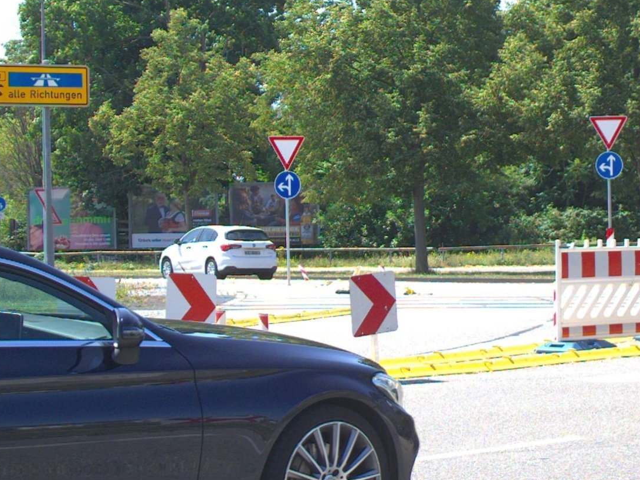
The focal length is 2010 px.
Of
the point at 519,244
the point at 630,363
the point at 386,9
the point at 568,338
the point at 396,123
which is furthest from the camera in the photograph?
the point at 519,244

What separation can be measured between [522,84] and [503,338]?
35205mm

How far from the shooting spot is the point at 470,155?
59422mm

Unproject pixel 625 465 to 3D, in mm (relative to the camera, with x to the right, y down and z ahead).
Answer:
(1694, 1237, 11120)

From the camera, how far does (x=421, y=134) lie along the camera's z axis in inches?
2322

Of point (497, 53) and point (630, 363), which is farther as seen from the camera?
point (497, 53)

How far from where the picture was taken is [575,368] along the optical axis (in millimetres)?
17583

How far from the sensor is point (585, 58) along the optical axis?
2211 inches

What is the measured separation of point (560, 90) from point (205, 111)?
1550 cm

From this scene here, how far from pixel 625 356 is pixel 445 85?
41.8 m

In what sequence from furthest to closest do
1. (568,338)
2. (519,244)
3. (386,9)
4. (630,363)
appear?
1. (519,244)
2. (386,9)
3. (568,338)
4. (630,363)

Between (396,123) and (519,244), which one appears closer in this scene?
(396,123)

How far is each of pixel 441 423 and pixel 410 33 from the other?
48012 millimetres

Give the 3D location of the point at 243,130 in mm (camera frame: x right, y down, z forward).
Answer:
(-2533, -3581, 66302)

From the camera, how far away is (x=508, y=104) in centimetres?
5670

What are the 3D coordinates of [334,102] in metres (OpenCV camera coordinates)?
(0.45, -4.22, 62.08)

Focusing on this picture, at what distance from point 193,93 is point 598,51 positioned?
1585cm

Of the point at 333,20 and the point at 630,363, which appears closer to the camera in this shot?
the point at 630,363

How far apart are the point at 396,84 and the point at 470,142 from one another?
2846mm

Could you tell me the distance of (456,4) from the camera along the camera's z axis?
66.1 meters

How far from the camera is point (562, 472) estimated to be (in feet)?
36.0

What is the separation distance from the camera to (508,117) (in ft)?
194

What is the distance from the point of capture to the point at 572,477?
1076 cm
